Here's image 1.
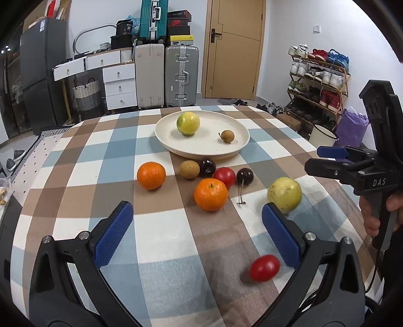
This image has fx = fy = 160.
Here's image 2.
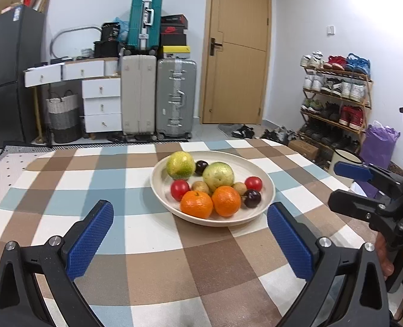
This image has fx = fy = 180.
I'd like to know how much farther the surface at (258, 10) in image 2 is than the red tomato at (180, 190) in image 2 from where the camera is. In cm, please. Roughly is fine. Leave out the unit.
155
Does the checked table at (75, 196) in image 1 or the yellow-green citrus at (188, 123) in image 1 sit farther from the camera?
yellow-green citrus
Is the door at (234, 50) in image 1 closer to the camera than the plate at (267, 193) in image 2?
Nope.
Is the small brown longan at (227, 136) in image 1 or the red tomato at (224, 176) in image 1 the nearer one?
red tomato
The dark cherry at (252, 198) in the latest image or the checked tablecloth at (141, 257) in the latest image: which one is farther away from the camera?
dark cherry
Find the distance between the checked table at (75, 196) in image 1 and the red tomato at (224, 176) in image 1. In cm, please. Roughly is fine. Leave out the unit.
27
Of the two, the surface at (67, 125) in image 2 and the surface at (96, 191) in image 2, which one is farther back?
surface at (67, 125) in image 2
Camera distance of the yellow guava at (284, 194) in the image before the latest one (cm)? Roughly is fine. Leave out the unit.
19
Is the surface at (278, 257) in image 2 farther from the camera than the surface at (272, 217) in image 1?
Yep.
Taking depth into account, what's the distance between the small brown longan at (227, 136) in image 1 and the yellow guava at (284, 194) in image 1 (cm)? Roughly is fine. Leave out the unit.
20
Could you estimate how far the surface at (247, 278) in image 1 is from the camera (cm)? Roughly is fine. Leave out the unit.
14
